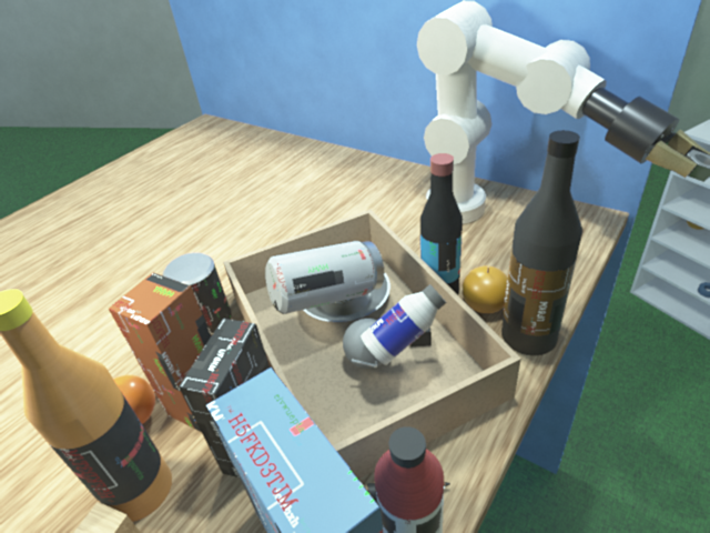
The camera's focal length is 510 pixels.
> Does pixel (602, 462) lie farther from the camera than the can at (202, 284)? Reply YES or NO.
YES
> Need to know the nearer one: pixel (92, 474) or the jar at (323, 275).
pixel (92, 474)
> Can you tell me whether pixel (397, 490) or pixel (436, 217) is closer to the camera?
pixel (397, 490)
> How far do you reckon the can at (202, 284) is from the jar at (323, 275)? Round it. Don't use digits.
eighteen centimetres
> I need to know: is pixel (178, 371) over 40 centimetres from the camera? Reply YES or NO.
YES
> What's the additional depth of pixel (689, 379) compared with pixel (369, 333)? Round it. Don't use digits.
one hundred seven centimetres
> Give me the depth of the bottle at (442, 223). Round it. Don't use digits.
sixty-nine centimetres
> How far do you reckon pixel (602, 462) is from the bottle at (442, 223)? Round it. Don't use digits.
one hundred nineteen centimetres
